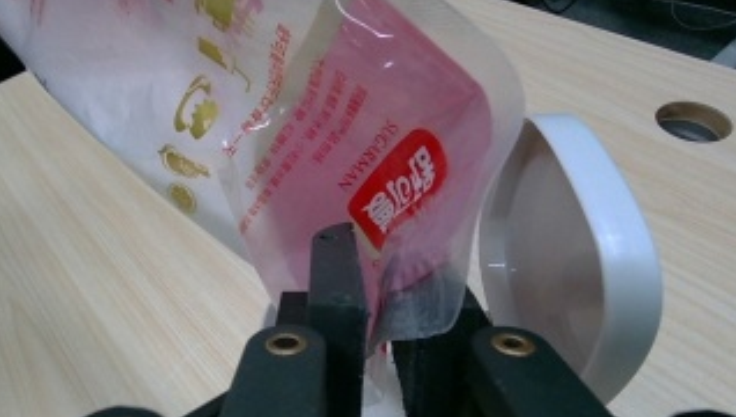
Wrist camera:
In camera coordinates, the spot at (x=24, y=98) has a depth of 484 mm.
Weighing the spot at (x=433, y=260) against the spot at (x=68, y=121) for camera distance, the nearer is the spot at (x=433, y=260).
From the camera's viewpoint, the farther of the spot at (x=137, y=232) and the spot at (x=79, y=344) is the spot at (x=137, y=232).
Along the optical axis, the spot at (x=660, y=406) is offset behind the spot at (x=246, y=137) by 137 mm.
